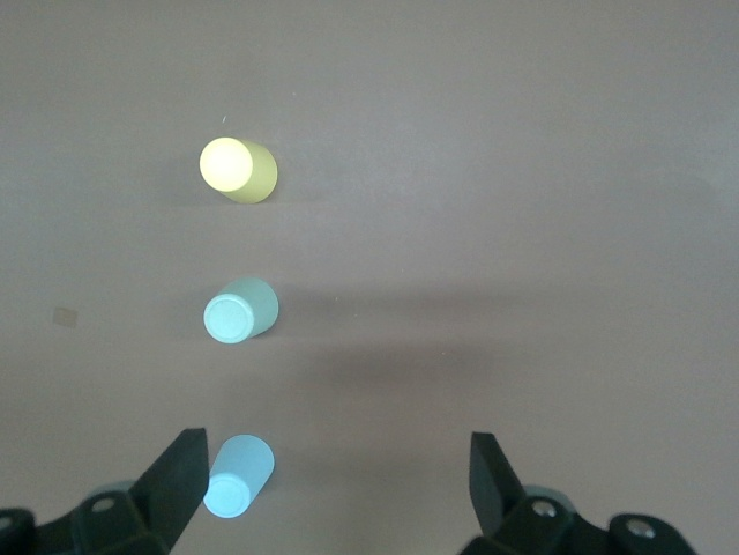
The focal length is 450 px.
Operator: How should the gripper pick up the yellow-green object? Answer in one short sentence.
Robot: Close the fingers gently around its opposite sides, then lift it straight off the surface.
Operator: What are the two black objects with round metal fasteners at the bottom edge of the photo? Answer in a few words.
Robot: Gripper fingers
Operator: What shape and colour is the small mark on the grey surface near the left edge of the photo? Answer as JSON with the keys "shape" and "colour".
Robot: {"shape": "roughly square", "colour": "brownish"}
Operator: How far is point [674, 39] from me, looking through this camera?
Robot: roughly 21 inches
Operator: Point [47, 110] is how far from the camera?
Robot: roughly 21 inches
